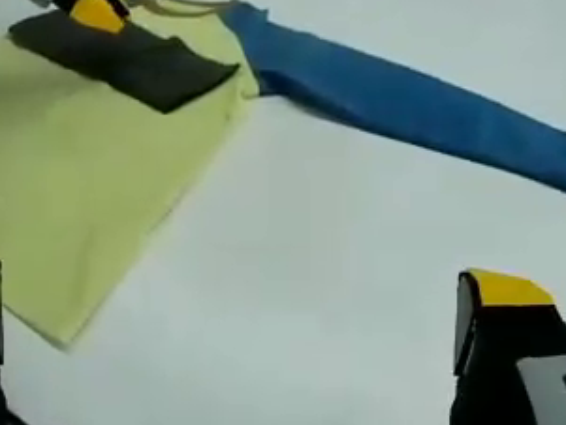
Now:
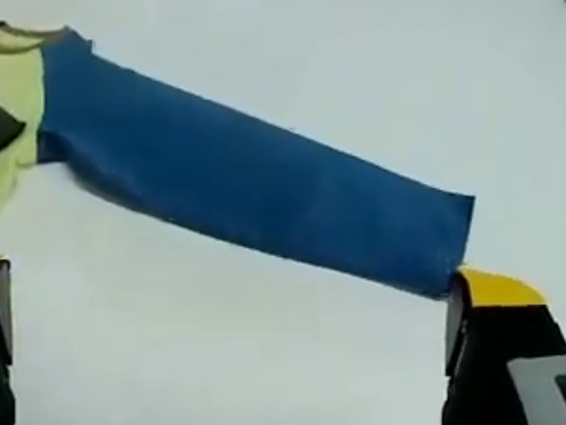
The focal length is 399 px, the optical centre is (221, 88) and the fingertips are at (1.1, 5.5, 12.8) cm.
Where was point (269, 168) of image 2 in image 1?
[446, 106]
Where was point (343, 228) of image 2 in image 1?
[504, 146]
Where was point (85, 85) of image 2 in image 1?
[275, 42]
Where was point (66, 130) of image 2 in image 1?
[287, 71]
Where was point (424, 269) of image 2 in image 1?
[559, 176]
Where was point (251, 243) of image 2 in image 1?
[448, 152]
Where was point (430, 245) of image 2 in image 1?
[560, 162]
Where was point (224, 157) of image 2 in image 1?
[412, 97]
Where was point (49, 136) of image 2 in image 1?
[270, 75]
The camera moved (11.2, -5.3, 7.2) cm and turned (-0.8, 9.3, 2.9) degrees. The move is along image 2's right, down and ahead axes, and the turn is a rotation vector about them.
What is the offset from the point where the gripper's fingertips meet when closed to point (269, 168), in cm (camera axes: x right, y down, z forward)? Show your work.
Match in image 1: (446, 106)
Lens distortion: too large to triangulate
Estimated depth: about 26.7 cm
Right of the camera: about 3.3 cm
Down from the camera: about 5.5 cm
Offset = (right, down, depth) - fingertips = (3.3, 5.5, 26.7) - (1.1, 5.5, 12.8) = (2.2, 0.0, 13.9) cm
If I closed now, would that point be between the fingertips? no
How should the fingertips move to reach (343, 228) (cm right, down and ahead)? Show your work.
Match in image 1: (504, 146)
Lens distortion: large, but it has little effect on this depth
Without the rotation = (504, 146) rotated by (0.8, -9.3, -2.9) degrees = (418, 124)
Disparity in y = 124 - 228 = -104 px
Pixels from centre = 124 - 88 = 36 px
Depth = (focal length * move down - pixels from centre * move ahead) / disparity = (399 * (-5.3) - 36 * 7.2) / (-104) = (-2114.7 - 259.2) / (-104) = -2373.9 / (-104) = 22.8 cm
Right of the camera: about 7.5 cm
Down from the camera: about 8.7 cm
Offset = (right, down, depth) - fingertips = (7.5, 8.7, 22.8) - (1.1, 5.5, 12.8) = (6.4, 3.2, 10.0) cm
If I closed now, would that point be between the fingertips? no
